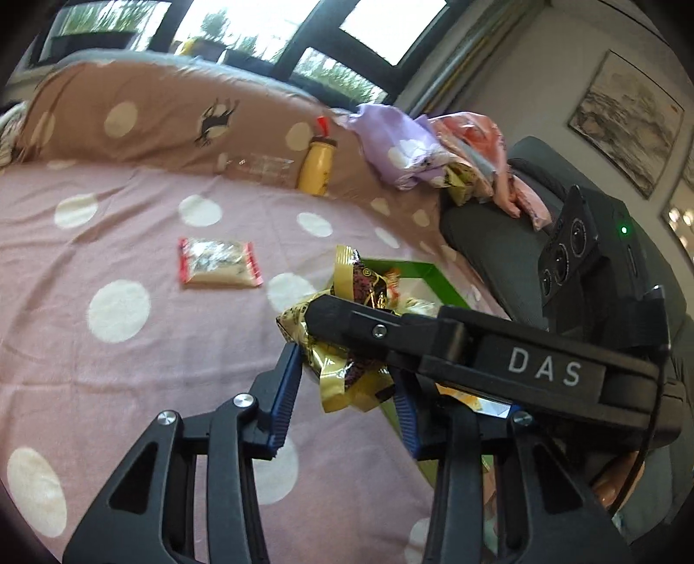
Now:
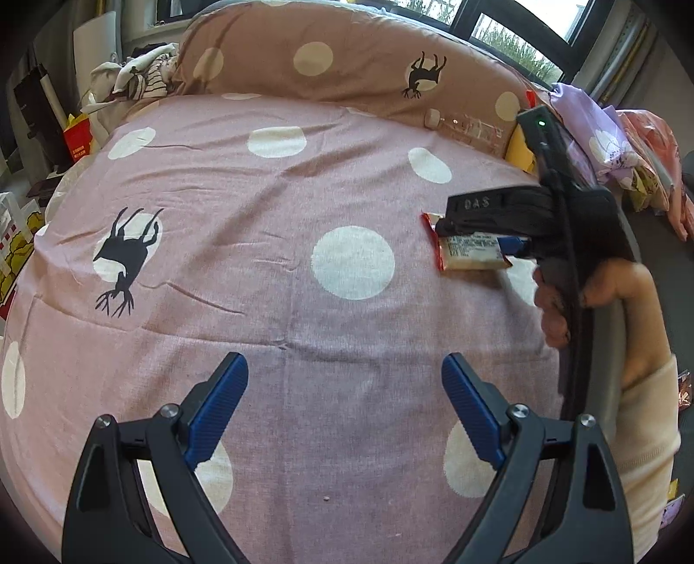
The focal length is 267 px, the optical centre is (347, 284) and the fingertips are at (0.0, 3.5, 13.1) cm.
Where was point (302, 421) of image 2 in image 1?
[91, 442]
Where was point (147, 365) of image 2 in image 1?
out of view
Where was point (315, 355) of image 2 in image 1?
[92, 389]
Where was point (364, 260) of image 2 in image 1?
[125, 308]
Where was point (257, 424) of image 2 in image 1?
[65, 447]
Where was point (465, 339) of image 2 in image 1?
[214, 361]
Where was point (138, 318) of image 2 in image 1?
out of view
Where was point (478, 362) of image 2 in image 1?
[225, 380]
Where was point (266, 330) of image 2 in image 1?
[60, 373]
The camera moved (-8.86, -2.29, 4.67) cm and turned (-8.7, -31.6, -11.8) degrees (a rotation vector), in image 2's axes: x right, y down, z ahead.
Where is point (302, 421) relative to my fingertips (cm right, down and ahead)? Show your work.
In image 1: (91, 442)
Lens distortion: too large to triangulate
Depth by eye ≈ 13.8 cm
Right of the camera ≈ -2.7 cm
Down from the camera ≈ 7.9 cm
Offset = (right, down, depth) - fingertips = (-2.7, 7.9, 13.8) - (0.0, 3.5, 13.1) = (-2.7, 4.4, 0.7) cm
If I closed now, would that point be between the fingertips? no
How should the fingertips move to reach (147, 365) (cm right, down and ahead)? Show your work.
In image 1: out of view, so can't triangulate
Depth by eye ≈ 12.5 cm
Right of the camera ≈ -12.4 cm
Down from the camera ≈ 5.0 cm
Offset = (right, down, depth) - fingertips = (-12.4, 5.0, 12.5) - (0.0, 3.5, 13.1) = (-12.4, 1.5, -0.6) cm
If I closed now, would that point be between the fingertips? no
